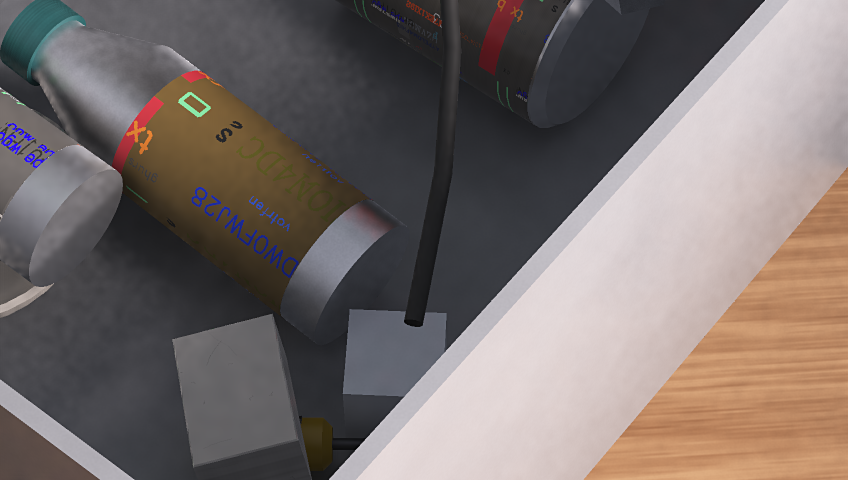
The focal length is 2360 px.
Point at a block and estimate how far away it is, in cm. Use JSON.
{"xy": [240, 403], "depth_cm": 75.1}
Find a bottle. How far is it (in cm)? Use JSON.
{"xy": [212, 169], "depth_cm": 78.8}
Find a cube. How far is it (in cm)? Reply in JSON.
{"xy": [385, 363], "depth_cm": 77.5}
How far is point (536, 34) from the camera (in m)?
0.81
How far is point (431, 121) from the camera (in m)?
0.87
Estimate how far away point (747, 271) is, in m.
0.82
